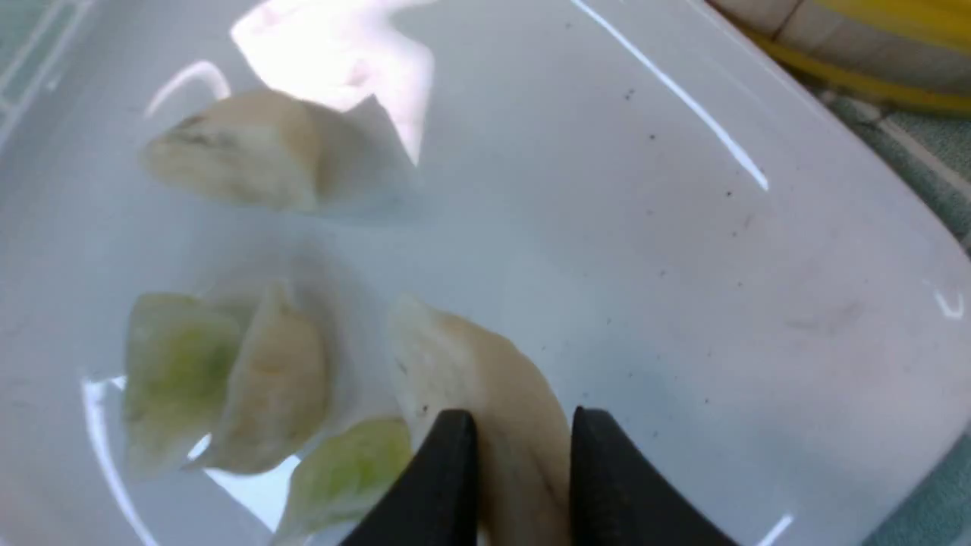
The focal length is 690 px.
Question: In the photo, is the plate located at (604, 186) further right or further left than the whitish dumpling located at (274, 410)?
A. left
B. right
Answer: B. right

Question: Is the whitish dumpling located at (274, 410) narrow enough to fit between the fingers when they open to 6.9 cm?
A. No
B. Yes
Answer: B. Yes

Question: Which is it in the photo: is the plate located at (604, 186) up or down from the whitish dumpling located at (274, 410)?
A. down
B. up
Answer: B. up

